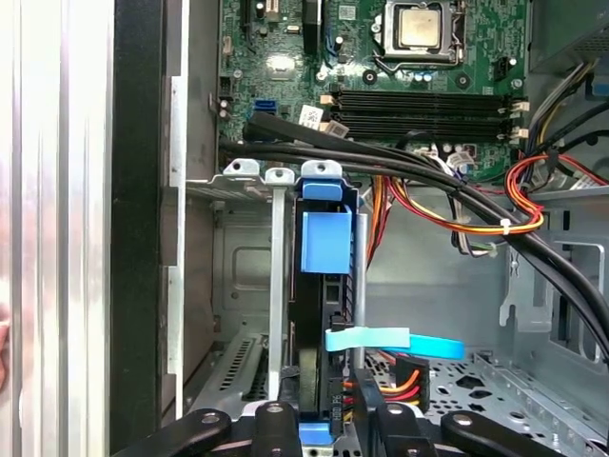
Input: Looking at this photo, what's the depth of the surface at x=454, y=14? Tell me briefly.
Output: The camera is 29.5 centimetres from the surface at x=454, y=14.
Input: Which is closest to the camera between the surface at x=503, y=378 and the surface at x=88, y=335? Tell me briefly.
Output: The surface at x=503, y=378, by the look of it.
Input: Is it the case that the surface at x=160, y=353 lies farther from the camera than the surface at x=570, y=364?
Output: No.
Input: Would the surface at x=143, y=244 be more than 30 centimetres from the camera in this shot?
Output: No.
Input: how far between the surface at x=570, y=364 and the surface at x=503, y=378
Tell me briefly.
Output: Straight line: 4.2 centimetres.
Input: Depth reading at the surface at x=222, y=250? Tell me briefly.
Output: 31.5 centimetres from the camera.
